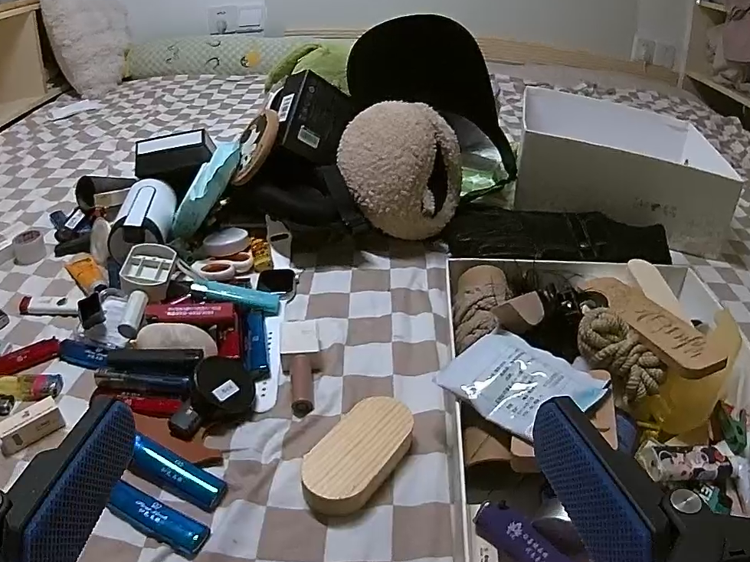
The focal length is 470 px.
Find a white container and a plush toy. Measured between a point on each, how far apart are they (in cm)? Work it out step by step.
White container: pixel (460, 426), depth ~ 26.6 cm
Plush toy: pixel (397, 169), depth ~ 46.9 cm
Difference across the image ~ 19.4 cm
Depth difference = 46.9 - 26.6 = 20.3 cm
Distance = sqrt(difference across the image**2 + depth difference**2) = sqrt(19.4**2 + 20.3**2) = 28.1 cm
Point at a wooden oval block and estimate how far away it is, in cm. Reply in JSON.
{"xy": [356, 455], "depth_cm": 27.4}
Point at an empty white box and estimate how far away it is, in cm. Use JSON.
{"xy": [623, 174], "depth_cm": 48.1}
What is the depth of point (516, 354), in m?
0.288
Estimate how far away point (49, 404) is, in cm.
30.2
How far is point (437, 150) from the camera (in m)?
0.513
